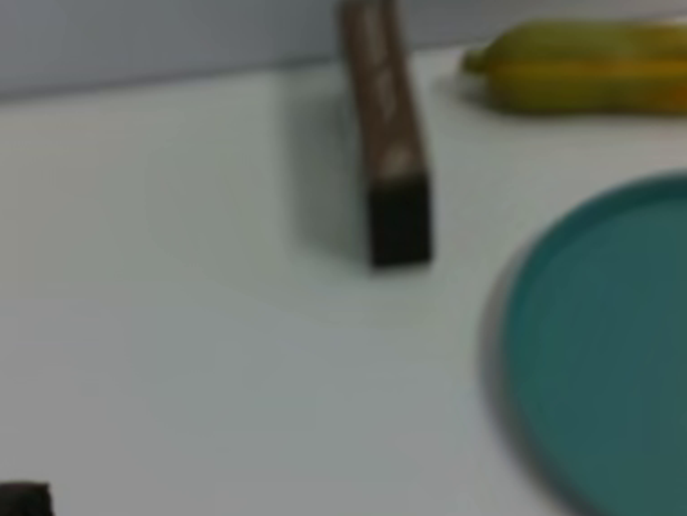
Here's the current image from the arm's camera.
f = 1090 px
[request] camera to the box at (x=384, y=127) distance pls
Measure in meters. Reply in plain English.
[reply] Along the camera's viewing axis, the box at (x=384, y=127) is 0.528 meters out.
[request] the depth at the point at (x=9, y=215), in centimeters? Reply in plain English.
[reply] The camera is separated from the point at (x=9, y=215) by 60.0 centimeters.
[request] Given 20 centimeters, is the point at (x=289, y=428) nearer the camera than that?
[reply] no
